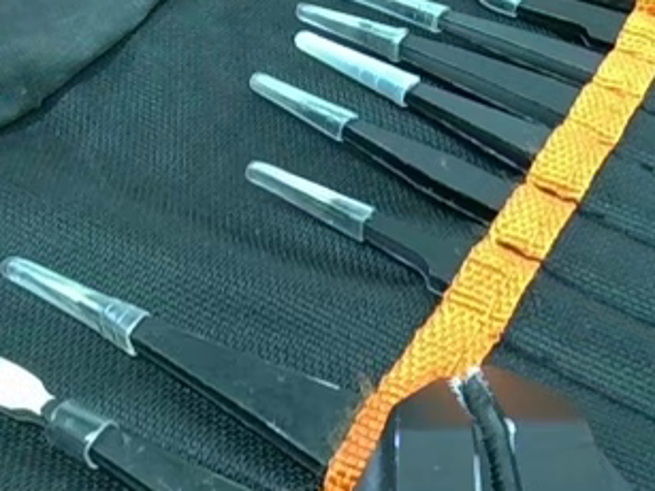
When you look at this picture and think about how far things are from the camera, which would you say is nearer, the spot at (653,466) or the spot at (62,148)? Format: JSON
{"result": "spot at (653,466)"}
When you look at this picture and think about how far things are from the camera, which would you say is nearer, the spot at (58,84) or the spot at (173,259)? Format: JSON
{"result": "spot at (173,259)"}
When you look at this picture and think about how far things are from the camera, which would you say is nearer, the spot at (542,92) or the spot at (62,400)? Format: JSON
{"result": "spot at (62,400)"}
Tell me the distance between the camera and the spot at (583,199). Use centimeters. A rough figure will do. Format: JSON
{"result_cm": 13}
how far between the spot at (58,84) and the spot at (173,259)
Use centimeters. A rough figure will do. Format: JSON
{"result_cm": 5}
